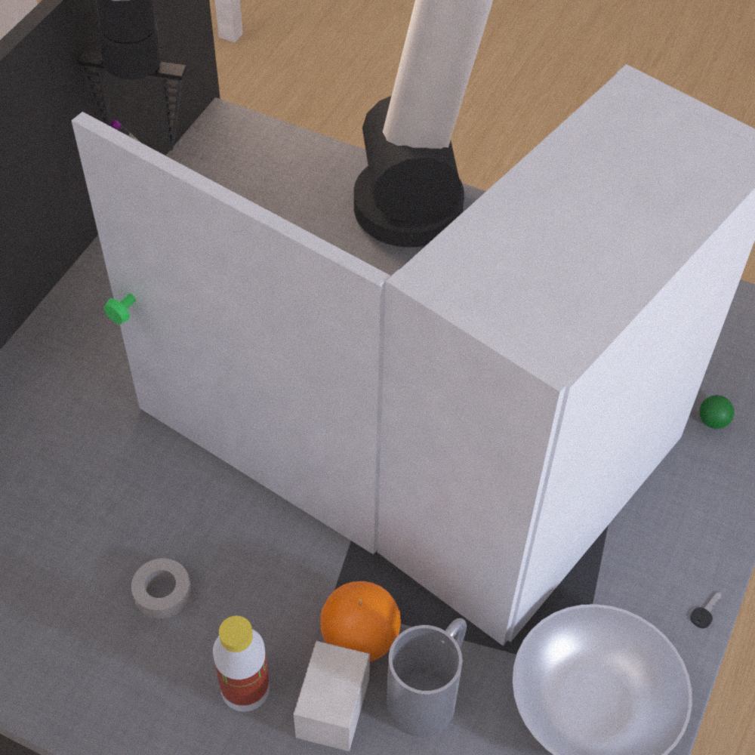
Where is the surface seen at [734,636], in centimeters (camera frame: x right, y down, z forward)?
(64.3, 46.5, 224.4)

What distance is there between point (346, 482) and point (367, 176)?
52.3 cm

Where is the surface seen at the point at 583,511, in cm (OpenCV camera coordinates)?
(20.0, 13.0, 120.9)

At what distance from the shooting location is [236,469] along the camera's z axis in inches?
54.68

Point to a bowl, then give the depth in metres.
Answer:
(602, 684), 1.240 metres

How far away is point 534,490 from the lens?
3.383 feet

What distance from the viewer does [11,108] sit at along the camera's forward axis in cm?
133.2

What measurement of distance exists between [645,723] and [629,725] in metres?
0.016

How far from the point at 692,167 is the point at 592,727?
0.544 meters

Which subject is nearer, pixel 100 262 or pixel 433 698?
pixel 433 698

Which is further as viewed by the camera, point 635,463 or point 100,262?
point 100,262

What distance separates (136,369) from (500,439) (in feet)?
1.665

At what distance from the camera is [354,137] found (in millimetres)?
3012

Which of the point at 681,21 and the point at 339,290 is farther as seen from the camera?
the point at 681,21

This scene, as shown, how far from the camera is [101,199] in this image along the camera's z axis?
115.1 cm

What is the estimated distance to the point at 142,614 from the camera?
1282mm

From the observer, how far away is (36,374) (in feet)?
4.804

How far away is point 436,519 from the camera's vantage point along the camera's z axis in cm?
118.6
